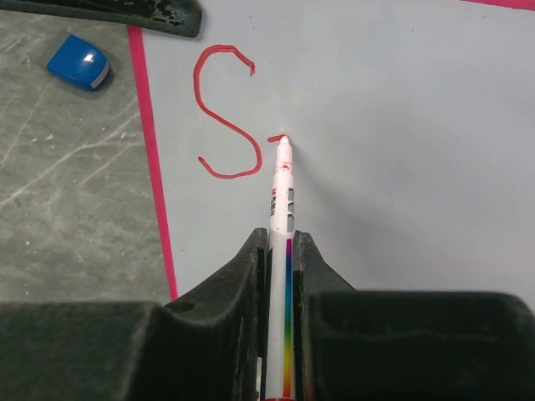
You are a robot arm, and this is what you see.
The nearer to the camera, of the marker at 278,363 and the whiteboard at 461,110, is the marker.
